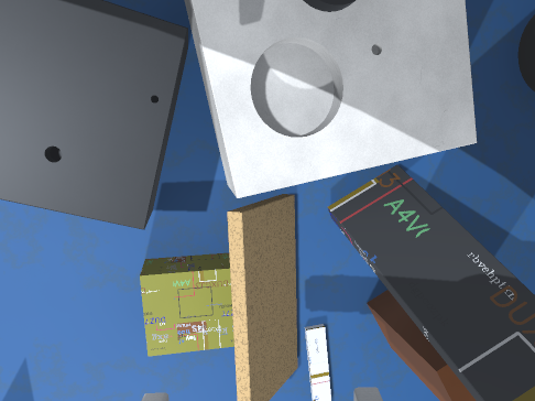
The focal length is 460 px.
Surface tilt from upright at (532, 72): 0 deg
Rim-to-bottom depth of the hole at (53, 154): 9 millimetres
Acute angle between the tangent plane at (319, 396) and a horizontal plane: 1 deg
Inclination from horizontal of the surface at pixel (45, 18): 0 deg
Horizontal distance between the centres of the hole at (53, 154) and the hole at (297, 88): 134 millimetres
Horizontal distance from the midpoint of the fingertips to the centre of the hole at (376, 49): 170 millimetres
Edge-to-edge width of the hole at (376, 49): 6 millimetres
